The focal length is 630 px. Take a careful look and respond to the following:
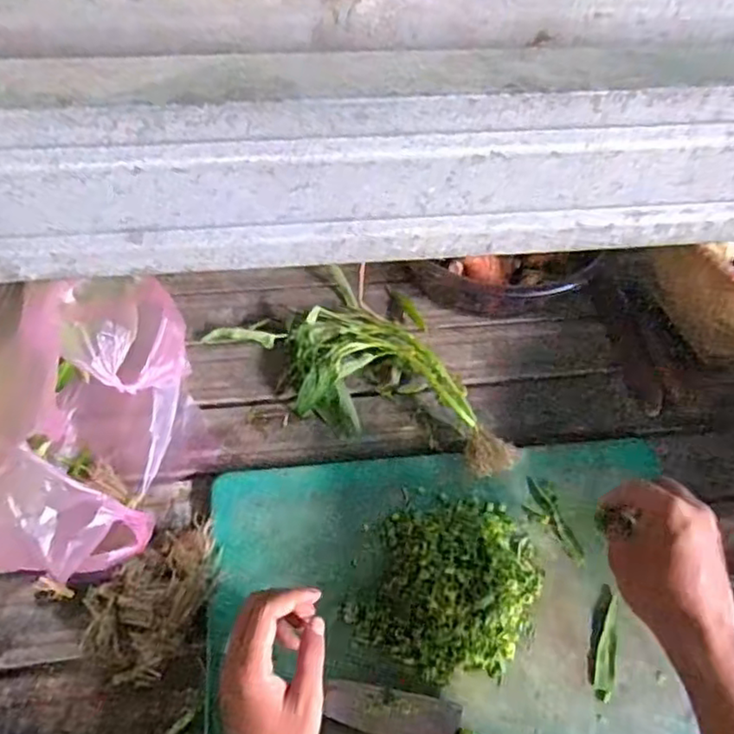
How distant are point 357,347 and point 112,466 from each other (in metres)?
0.271

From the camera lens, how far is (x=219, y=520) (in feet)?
1.916

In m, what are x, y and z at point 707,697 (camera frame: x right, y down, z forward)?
(0.215, 0.209, 0.399)

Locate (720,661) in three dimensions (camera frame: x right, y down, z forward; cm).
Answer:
(22.2, 18.5, 39.7)

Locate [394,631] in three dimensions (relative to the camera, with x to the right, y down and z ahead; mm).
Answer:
(23, 221, 528)

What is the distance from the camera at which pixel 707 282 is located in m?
0.599

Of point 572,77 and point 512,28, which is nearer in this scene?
point 572,77

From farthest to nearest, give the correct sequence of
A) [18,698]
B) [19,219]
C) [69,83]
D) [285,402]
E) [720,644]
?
[285,402], [18,698], [720,644], [19,219], [69,83]

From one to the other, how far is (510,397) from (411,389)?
0.108 meters

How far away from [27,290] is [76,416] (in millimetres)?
137

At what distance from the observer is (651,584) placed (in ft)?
1.473

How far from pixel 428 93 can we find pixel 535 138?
0.140 feet

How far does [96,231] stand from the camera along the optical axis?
0.222 meters

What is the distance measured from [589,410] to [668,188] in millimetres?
476

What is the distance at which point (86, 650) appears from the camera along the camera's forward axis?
526mm

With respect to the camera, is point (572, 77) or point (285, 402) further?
point (285, 402)

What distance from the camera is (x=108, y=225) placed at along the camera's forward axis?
221mm

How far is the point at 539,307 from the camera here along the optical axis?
72.4cm

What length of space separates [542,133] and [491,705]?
0.463 m

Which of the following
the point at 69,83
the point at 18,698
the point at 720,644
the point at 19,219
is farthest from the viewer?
the point at 18,698

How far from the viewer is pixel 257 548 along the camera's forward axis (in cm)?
57.3

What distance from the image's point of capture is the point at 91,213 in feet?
0.708
